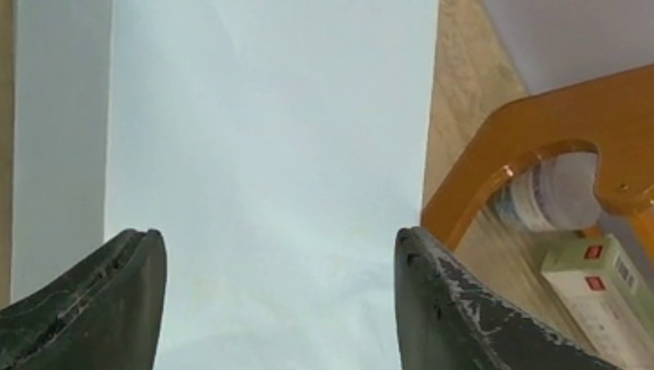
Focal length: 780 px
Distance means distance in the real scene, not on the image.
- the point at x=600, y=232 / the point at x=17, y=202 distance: 42 centimetres
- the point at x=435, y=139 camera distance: 57 centimetres
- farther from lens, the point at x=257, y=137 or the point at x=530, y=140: the point at x=530, y=140
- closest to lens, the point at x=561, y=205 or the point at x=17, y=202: the point at x=17, y=202
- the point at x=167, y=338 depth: 30 centimetres
